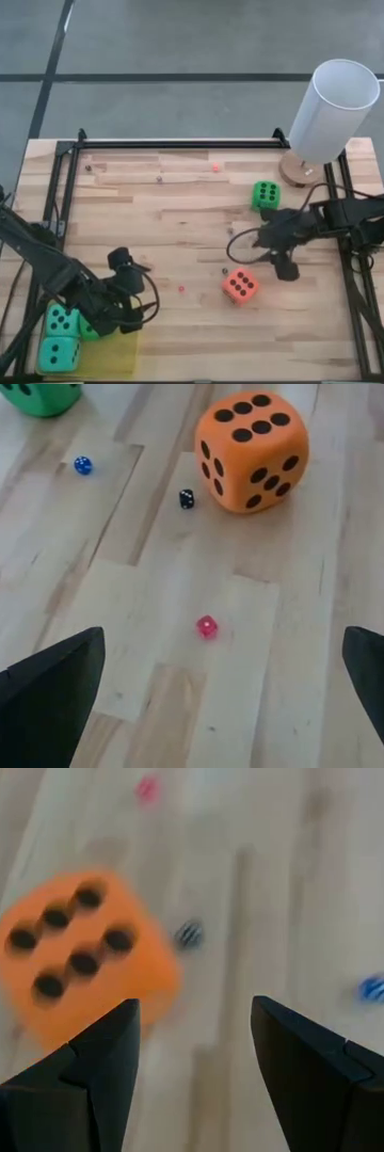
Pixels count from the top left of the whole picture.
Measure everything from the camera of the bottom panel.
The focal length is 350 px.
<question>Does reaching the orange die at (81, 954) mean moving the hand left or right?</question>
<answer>Left, no doubt.</answer>
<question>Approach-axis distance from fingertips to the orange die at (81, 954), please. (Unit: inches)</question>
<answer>2.2in or so.</answer>
